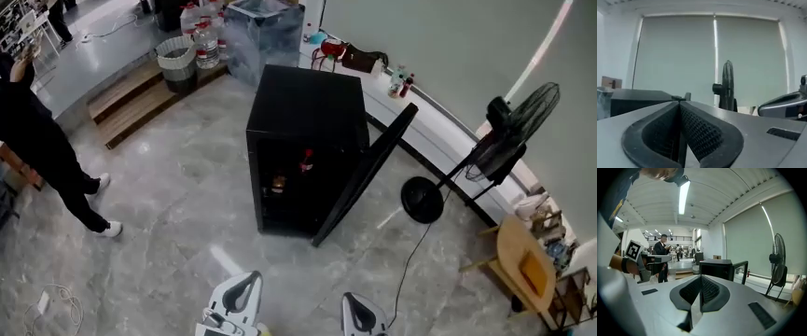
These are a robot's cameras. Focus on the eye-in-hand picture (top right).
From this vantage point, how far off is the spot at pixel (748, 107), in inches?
85.2 in.
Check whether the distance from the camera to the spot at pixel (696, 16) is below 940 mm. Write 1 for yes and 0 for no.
0
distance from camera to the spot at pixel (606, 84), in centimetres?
154.5 cm.
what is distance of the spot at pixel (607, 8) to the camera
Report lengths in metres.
1.334 m.
